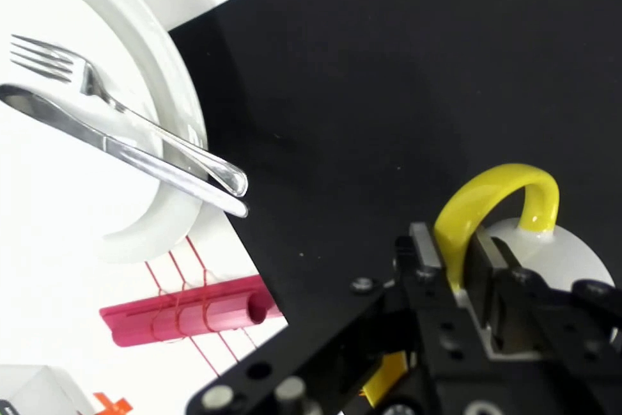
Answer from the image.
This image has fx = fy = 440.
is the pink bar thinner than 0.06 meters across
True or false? true
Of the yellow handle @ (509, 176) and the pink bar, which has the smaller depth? yellow handle
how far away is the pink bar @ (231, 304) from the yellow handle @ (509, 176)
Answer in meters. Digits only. 0.257
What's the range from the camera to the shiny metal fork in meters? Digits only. 0.286
